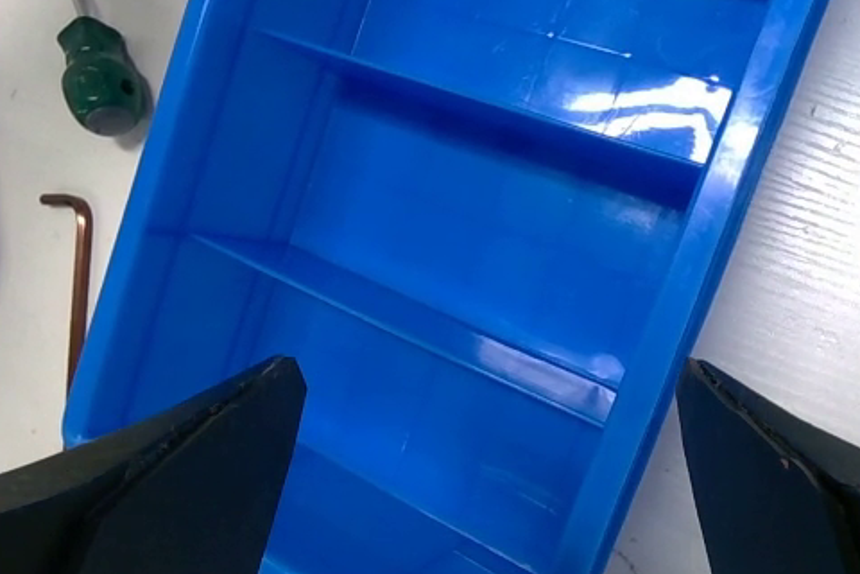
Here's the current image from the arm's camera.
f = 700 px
Suppose the image is mirrored across its vertical midline. Is the thin dark hex key at (58,200) then right or left of centre?

right

In the camera's view, shifting the gripper which way, left or right, would narrow the sideways gap to the thin dark hex key at (58,200)?

left

